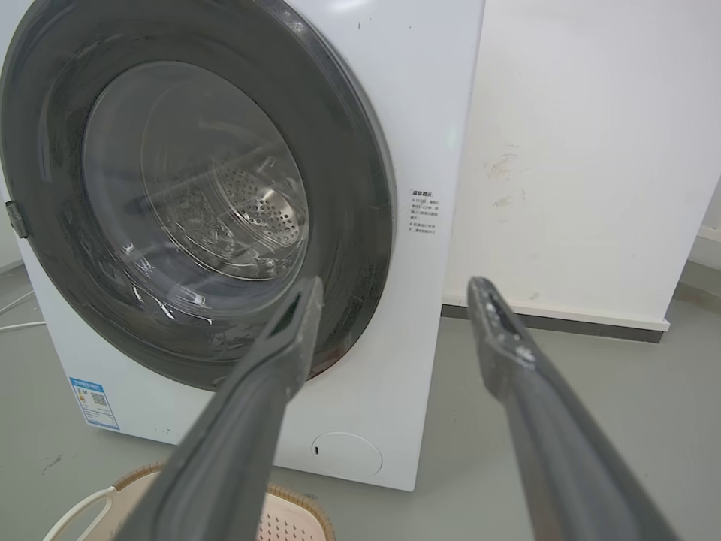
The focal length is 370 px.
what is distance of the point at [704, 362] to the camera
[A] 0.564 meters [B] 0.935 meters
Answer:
[B]
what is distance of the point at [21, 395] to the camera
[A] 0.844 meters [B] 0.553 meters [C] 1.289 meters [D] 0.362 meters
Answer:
[A]
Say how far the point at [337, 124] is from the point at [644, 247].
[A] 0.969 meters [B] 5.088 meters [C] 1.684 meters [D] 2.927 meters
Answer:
[A]
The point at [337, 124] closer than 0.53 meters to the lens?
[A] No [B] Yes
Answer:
[B]
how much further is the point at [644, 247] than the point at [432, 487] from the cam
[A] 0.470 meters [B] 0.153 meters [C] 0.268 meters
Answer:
[C]
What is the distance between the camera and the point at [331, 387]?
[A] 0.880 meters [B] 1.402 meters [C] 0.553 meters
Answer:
[C]
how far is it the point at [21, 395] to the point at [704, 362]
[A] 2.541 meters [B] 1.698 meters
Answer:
[B]
